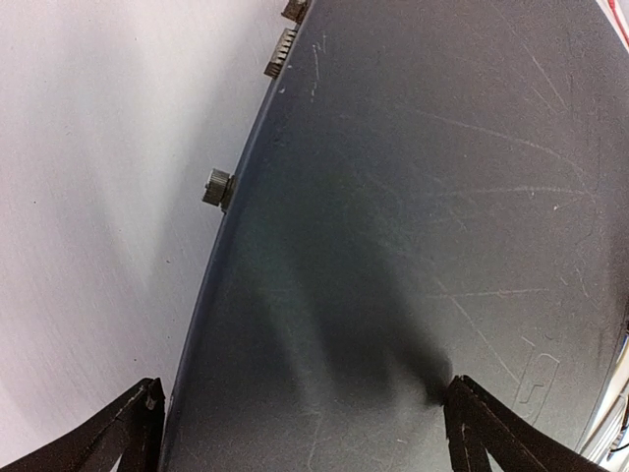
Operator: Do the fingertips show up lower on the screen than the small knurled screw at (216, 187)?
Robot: yep
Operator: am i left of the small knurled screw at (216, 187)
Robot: nope
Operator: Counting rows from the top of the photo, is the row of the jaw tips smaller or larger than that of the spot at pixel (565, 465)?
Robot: smaller
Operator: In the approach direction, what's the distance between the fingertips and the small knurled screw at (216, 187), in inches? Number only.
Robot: 1.0
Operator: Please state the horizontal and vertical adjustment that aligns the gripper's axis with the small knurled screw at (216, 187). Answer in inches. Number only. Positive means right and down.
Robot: -0.9, -2.3
